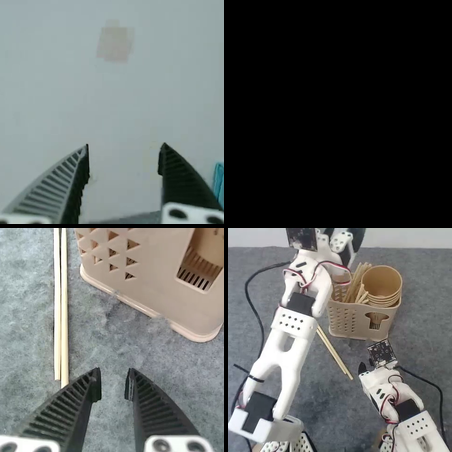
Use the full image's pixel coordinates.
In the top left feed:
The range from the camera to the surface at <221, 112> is 40.7 centimeters.
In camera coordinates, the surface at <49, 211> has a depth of 7.6 centimeters.
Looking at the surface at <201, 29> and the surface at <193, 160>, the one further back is the surface at <193, 160>.
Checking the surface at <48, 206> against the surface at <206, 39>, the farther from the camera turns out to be the surface at <206, 39>.
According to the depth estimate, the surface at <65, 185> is 8.9 centimeters from the camera.
